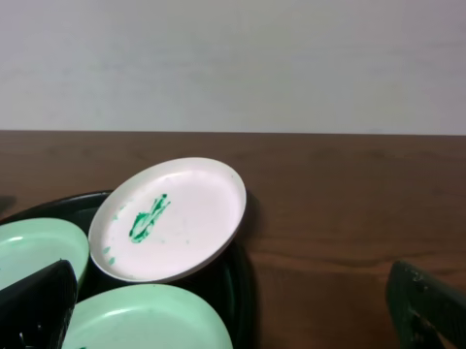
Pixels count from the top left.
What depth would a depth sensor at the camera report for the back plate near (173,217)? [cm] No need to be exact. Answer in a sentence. The camera sees the back plate near (173,217) at a depth of 36 cm.
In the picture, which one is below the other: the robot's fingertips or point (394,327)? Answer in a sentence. Point (394,327) appears below the robot's fingertips in the picture.
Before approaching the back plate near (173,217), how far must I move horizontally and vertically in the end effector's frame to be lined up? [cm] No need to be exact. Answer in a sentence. To center the back plate near (173,217) on the tool axis, the gripper moves 6 cm to the left and 12 cm down.
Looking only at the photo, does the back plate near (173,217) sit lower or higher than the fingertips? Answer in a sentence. In the photo, the back plate near (173,217) appears higher than the fingertips.
